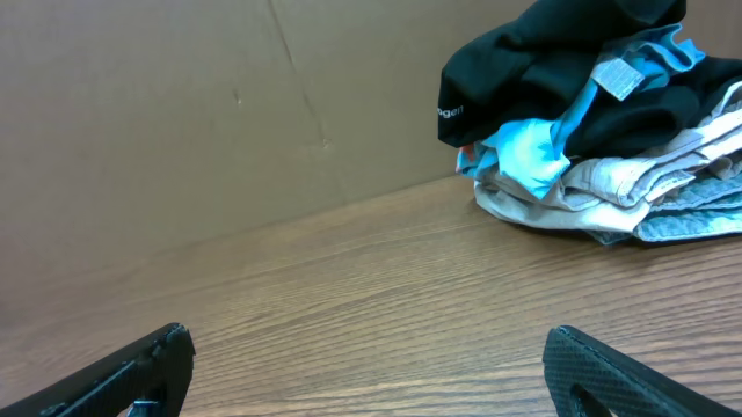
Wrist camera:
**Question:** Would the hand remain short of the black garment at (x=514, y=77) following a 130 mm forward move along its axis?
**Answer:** yes

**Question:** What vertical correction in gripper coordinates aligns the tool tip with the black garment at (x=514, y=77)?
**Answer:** The gripper should go 0.04 m up.

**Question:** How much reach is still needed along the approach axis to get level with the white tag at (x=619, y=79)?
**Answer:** I'd say 0.30 m.

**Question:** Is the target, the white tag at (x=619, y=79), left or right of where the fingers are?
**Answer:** I'm going with right.

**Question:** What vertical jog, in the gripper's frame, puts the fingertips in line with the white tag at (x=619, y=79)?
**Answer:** Shift 0.04 m up.

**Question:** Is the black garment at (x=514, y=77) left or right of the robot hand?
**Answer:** From what I can see, right.

